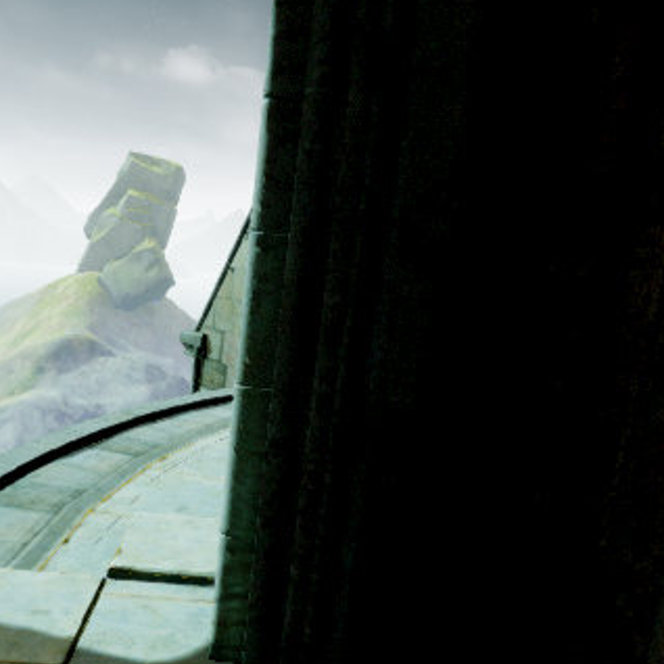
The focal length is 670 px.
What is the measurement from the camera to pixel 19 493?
4.40 meters

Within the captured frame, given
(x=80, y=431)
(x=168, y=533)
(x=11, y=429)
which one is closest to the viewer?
(x=168, y=533)

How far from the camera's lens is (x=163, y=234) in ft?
246

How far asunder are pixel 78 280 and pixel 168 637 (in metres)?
71.9

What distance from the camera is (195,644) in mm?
2973

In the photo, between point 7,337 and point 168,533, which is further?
point 7,337

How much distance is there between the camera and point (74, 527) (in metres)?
4.00

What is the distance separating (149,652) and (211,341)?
6.02 m

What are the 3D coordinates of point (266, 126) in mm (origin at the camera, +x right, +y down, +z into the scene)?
(-272, -790, 2636)

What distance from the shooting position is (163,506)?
452 centimetres

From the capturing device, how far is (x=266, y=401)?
2756 mm

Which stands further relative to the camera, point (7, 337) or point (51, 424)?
point (7, 337)

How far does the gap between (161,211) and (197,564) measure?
245 ft

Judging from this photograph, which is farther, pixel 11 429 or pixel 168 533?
pixel 11 429

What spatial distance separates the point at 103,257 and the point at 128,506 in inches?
2855

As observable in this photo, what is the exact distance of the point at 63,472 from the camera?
16.1 ft

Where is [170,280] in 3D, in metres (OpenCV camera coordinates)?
(-18.00, -5.41, 72.14)

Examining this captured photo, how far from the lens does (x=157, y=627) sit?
10.0ft

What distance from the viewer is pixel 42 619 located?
295 cm

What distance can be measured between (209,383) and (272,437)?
6323 mm

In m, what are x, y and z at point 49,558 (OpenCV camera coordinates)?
(-1.60, 1.27, 3.57)

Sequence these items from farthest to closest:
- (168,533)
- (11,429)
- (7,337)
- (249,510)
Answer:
(7,337), (11,429), (168,533), (249,510)

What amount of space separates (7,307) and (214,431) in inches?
2926
